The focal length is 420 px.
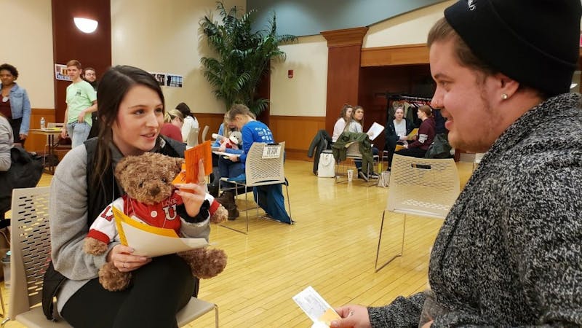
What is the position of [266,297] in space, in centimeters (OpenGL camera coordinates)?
(-16, -90, -282)

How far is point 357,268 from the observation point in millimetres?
3404

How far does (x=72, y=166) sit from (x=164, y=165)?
334 mm

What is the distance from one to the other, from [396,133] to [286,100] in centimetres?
386

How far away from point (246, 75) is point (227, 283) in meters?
8.09

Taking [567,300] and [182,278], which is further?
[182,278]

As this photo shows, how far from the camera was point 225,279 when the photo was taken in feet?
10.2

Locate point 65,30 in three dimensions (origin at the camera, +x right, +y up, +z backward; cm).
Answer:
(-452, 267, -833)

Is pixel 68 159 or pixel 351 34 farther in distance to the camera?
pixel 351 34

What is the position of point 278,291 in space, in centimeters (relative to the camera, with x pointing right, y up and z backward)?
(-9, -89, -291)

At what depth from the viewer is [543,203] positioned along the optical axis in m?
0.57

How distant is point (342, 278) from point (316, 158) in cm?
529

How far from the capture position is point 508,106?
2.41 feet

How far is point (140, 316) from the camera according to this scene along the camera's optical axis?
1.19m

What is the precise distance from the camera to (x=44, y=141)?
27.7 ft

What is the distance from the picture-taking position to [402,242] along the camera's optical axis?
12.6 feet

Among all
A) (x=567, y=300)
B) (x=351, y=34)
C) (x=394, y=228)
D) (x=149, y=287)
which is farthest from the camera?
(x=351, y=34)

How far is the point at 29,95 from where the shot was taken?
8.05 metres

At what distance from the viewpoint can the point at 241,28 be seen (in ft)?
35.0

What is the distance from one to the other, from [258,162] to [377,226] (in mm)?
1539

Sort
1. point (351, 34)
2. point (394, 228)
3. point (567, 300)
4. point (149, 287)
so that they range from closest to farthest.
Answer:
point (567, 300)
point (149, 287)
point (394, 228)
point (351, 34)

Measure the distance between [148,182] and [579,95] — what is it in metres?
1.12
